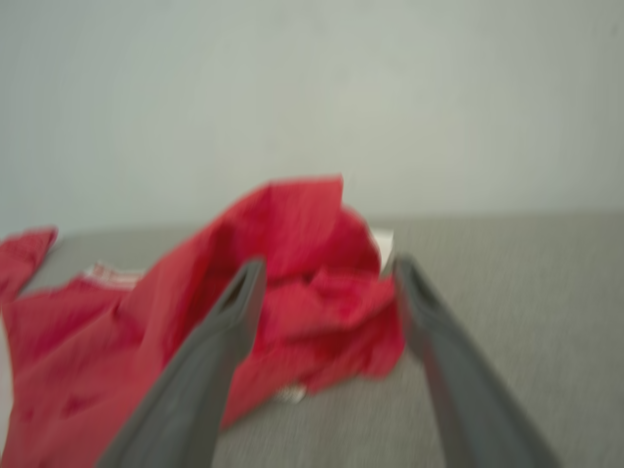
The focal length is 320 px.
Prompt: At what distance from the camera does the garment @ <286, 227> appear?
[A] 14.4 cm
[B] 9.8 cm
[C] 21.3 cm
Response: C

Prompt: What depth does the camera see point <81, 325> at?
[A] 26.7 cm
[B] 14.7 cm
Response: A

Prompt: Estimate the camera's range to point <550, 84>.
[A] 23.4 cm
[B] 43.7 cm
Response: B

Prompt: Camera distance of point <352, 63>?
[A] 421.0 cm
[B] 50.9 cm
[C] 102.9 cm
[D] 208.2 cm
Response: B

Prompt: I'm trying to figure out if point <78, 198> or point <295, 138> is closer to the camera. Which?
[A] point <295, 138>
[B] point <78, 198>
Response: A

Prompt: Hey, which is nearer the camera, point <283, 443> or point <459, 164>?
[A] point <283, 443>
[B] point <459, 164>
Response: A

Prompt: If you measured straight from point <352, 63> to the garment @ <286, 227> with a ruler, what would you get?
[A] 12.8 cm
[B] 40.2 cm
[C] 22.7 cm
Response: B

